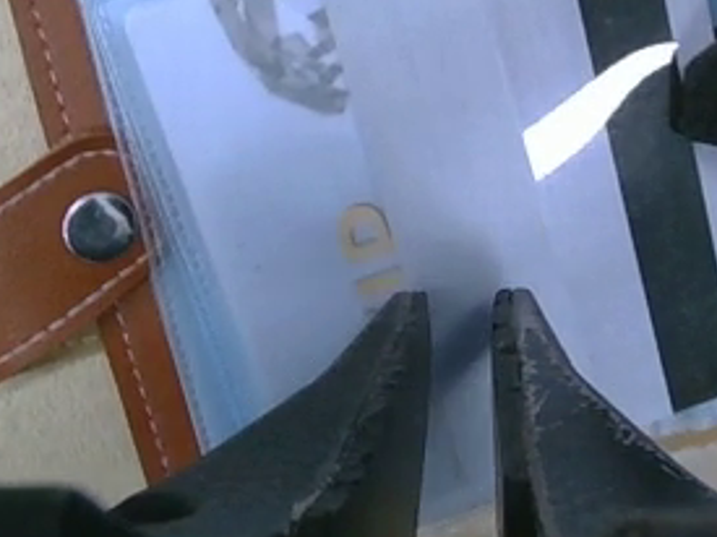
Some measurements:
(1) What's the depth to pixel (700, 301)?
Solution: 0.158 m
(2) What's the range from the camera to pixel (574, 160)?
Solution: 0.150 m
(3) How far off is pixel (520, 175) from whoever took this picture?
Solution: 0.150 m
(4) distance from camera to pixel (168, 178)?
Solution: 0.145 m
(5) How far into the scene is pixel (527, 27), counting from the camera?
Solution: 0.143 m
(6) Please report the distance between the lens and pixel (1, 384).
Solution: 0.159 m
